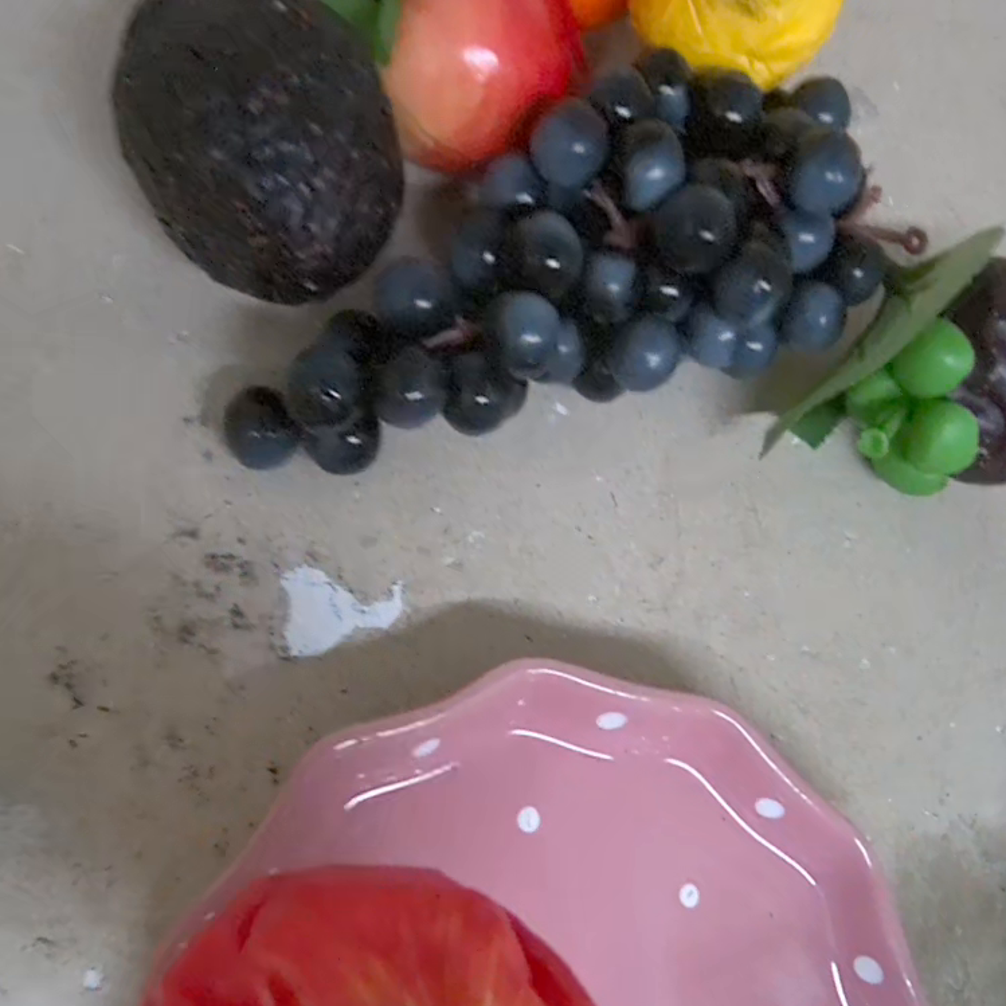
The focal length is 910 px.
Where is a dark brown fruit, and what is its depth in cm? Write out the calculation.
Pixel: (250, 108)
Edges: (142, 188), (372, 63)
Apparent size = √((372 − 142)² + (188 − 63)²) = 262 px
Actual size ≈ 5.4 cm
Depth = focal length × actual size ÷ apparent size = 910 × 5.4 ÷ 262 = 18.8 cm
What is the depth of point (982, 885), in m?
0.271
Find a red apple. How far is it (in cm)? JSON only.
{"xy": [492, 46], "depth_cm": 21.1}
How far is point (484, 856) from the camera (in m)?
0.213
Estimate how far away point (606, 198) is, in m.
0.220
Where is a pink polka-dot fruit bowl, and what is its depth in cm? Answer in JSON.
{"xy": [599, 797], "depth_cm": 22.5}
